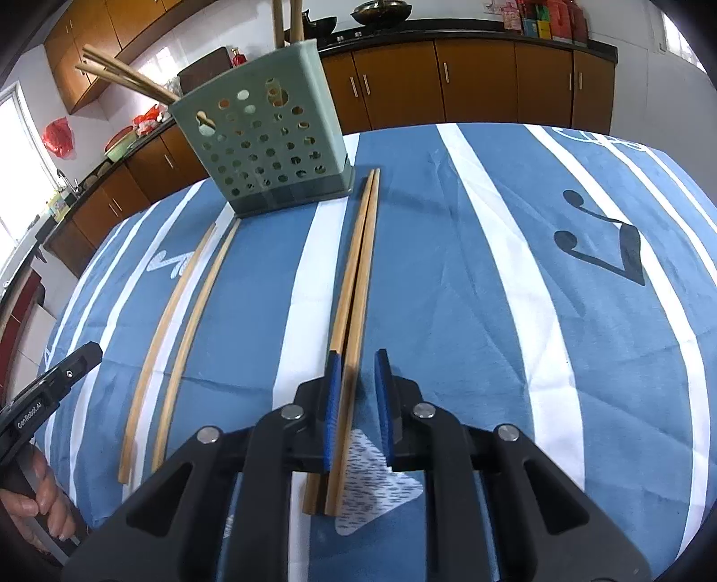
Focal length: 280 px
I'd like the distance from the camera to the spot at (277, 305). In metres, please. 0.176 m.
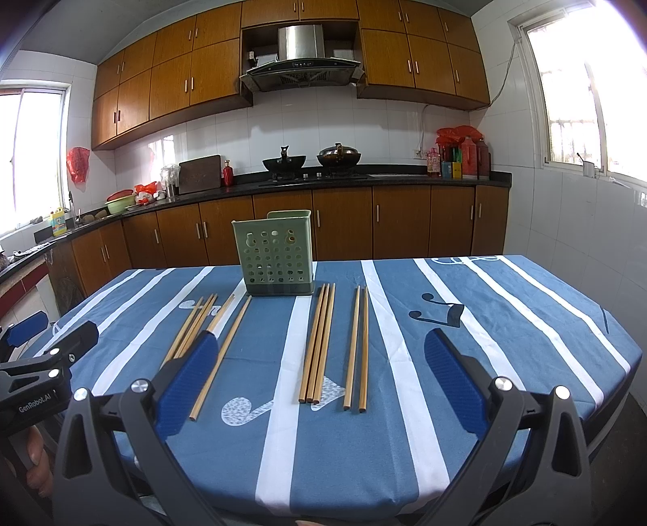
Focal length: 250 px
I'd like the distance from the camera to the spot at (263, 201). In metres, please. 1.486 m.
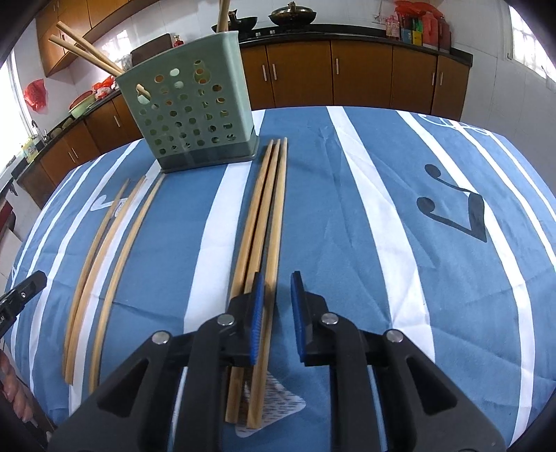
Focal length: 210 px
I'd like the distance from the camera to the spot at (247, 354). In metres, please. 0.065 m.
